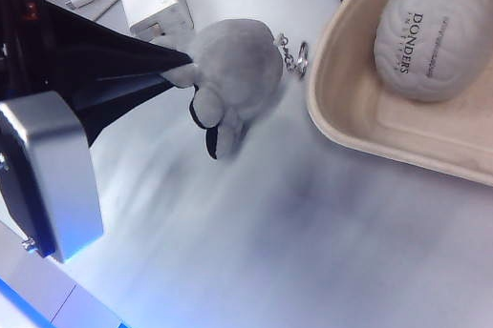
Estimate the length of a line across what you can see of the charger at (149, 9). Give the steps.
Actual size ≈ 4.6 cm
Edge pixels: (125, 12), (186, 6)
Size in pixels = √((186 − 125)² + (12 − 6)²) = 61 px
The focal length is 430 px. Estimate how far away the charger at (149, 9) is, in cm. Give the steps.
Depth = focal length × actual size ÷ size in pixels = 430 × 4.6 ÷ 61 = 32.4 cm
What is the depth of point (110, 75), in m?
0.22
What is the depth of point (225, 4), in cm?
34.1
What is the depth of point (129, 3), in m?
0.33
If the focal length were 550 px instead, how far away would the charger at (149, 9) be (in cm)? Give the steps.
Depth = focal length × actual size ÷ size in pixels = 550 × 4.6 ÷ 61 = 41.5 cm
